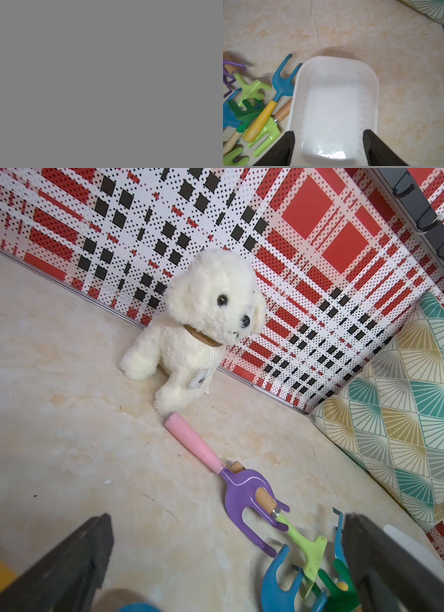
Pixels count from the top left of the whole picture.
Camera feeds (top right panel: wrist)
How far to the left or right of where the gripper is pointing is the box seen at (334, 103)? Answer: Centering the tool tip on the box seen at (334, 103) calls for a sideways translation of 0.017 meters to the right.
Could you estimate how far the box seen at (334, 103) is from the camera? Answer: The camera depth at the box seen at (334, 103) is 0.243 meters.
